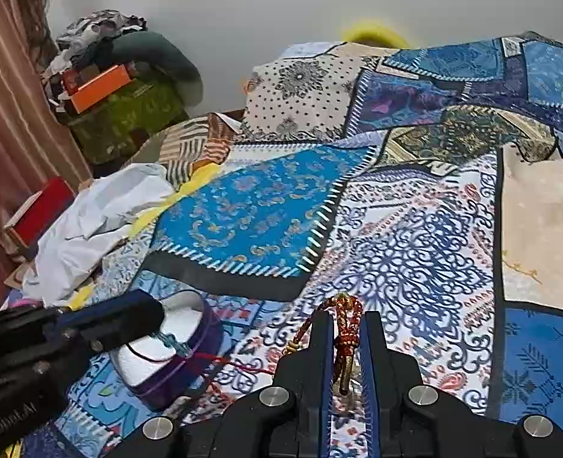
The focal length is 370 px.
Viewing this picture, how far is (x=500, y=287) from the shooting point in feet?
0.683

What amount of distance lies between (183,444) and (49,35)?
7.986ft

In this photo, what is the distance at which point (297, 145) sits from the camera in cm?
64.4

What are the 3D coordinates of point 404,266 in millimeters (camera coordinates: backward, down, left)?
(-238, 25, -82)

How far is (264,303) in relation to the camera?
31.7cm

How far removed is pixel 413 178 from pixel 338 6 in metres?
1.288

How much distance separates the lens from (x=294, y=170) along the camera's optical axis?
0.484 meters

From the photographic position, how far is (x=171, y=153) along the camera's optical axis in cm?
118.6

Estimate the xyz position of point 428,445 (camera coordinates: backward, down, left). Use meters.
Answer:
(-0.063, 0.045, -0.029)

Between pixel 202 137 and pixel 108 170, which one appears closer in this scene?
pixel 202 137

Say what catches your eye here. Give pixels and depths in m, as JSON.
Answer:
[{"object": "patchwork-covered bed", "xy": [562, 208], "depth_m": 0.251}]

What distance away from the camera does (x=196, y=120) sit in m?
1.177

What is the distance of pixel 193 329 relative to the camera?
0.284m

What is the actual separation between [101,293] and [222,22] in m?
1.494

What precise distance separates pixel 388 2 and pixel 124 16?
48.14 inches

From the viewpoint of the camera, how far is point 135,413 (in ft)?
0.846

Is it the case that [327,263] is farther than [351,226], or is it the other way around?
[351,226]

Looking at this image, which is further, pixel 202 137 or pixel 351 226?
pixel 202 137
